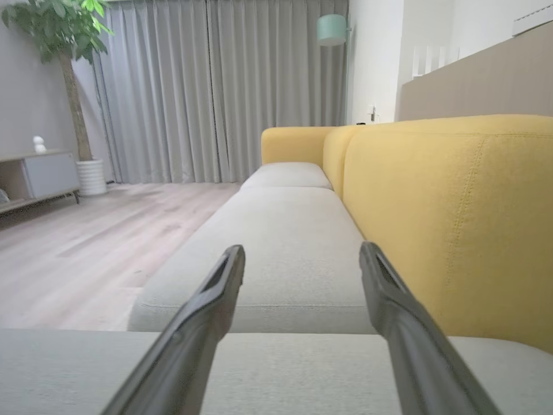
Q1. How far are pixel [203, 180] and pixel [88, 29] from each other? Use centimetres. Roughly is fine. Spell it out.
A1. one hundred eighty-two centimetres

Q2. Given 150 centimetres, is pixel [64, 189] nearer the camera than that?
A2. no

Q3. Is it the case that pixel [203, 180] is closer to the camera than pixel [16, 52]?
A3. no

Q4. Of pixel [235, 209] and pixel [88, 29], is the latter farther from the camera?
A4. yes

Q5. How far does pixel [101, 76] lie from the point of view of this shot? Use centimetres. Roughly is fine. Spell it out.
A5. three hundred fifty-six centimetres

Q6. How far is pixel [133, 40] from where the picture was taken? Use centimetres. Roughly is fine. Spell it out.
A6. three hundred forty-three centimetres

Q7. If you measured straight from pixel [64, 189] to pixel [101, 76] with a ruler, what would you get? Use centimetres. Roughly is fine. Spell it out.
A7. one hundred sixty-five centimetres

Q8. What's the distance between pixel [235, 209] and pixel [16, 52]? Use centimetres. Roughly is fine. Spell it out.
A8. two hundred eighty-six centimetres

